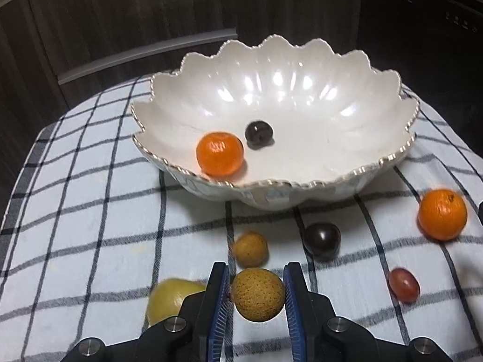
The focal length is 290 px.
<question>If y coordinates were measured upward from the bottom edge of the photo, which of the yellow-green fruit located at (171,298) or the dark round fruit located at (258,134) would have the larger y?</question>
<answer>the dark round fruit</answer>
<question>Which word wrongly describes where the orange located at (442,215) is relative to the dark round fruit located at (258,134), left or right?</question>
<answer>left</answer>
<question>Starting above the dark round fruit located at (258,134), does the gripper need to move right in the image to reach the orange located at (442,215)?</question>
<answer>yes</answer>
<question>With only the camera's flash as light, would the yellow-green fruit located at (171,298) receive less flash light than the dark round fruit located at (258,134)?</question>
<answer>no</answer>
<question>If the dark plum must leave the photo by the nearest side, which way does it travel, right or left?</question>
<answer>right</answer>
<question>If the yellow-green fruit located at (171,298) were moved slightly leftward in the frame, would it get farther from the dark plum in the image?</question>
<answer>yes</answer>
